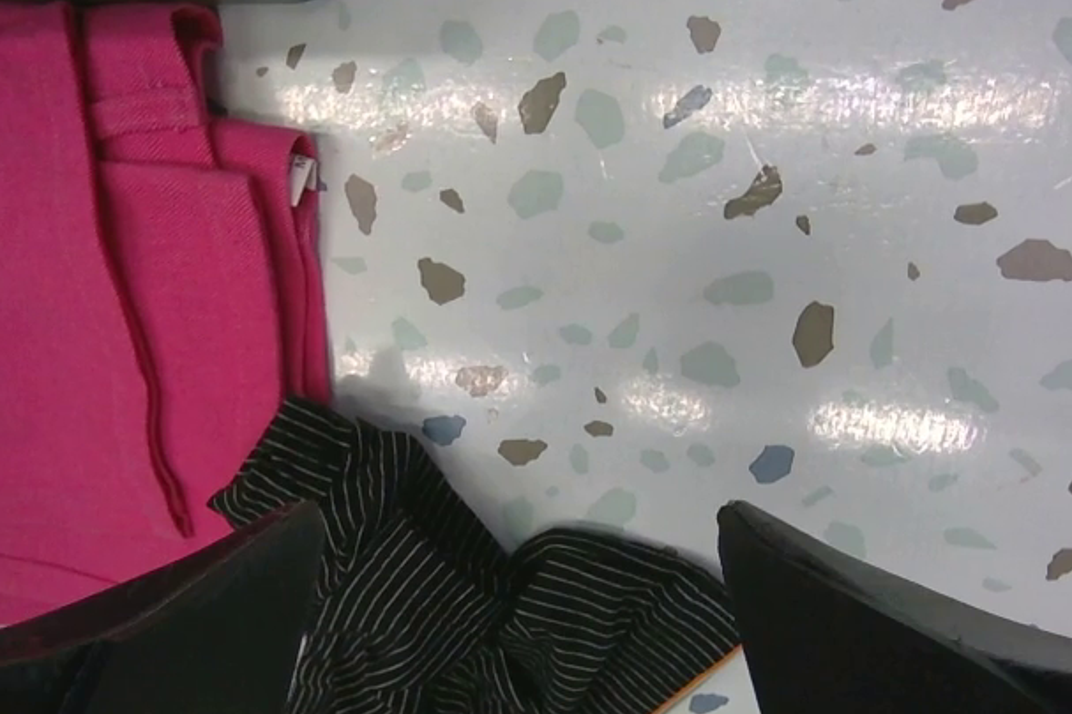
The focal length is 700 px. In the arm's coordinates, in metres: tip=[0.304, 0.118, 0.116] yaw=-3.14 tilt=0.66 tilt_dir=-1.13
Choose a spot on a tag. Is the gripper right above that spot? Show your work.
Tag: at (302, 170)
Where the gripper would land: (613, 400)
Error right in the picture ≈ -0.112 m
Error up in the picture ≈ 0.078 m
Picture right, in the arm's axes = (cos(yaw), sin(yaw)) = (cos(-3.14), sin(-3.14)) = (-1.000, -0.002)
Picture up, in the arm's axes = (-sin(yaw), cos(yaw)) = (0.002, -1.000)
Move = error right * picture right + error up * picture up = -0.112 * (-1.000, -0.002) + 0.078 * (0.002, -1.000) = (0.112, -0.078) m
Target = tip + move = (0.304, 0.118) + (0.112, -0.078) = (0.416, 0.040) m
Length of the move = sqrt(0.112^2 + (-0.078)^2) = 0.136 m
Lined up (within 0.02 m)? 0.136 >= 0.02, so no
